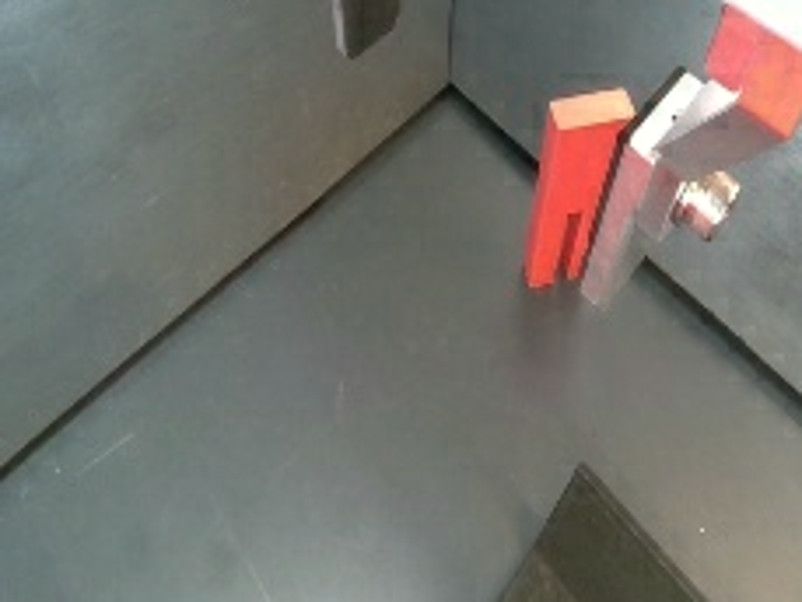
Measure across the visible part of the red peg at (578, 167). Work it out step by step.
Real size ≈ 10.5 cm
Edges: (556, 282), (594, 93)
Size in the image = sqrt((594 - 556)^2 + (282 - 93)^2) = 193 px
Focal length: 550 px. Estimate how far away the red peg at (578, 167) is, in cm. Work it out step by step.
Distance from the camera = focal length * real size / size in the image = 550 * 10.5 / 193 = 29.9 cm
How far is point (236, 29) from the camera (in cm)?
32.8
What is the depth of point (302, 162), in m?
0.354
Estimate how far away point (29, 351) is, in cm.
28.1
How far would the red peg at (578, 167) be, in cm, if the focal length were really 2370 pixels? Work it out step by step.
Distance from the camera = focal length * real size / size in the image = 2370 * 10.5 / 193 = 128.9 cm
